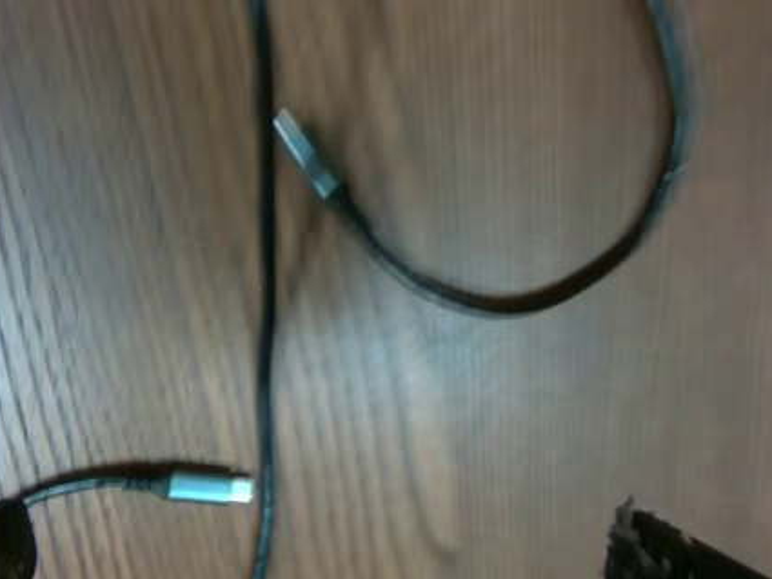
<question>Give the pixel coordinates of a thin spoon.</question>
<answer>I don't see the thin spoon anywhere in the frame.</answer>
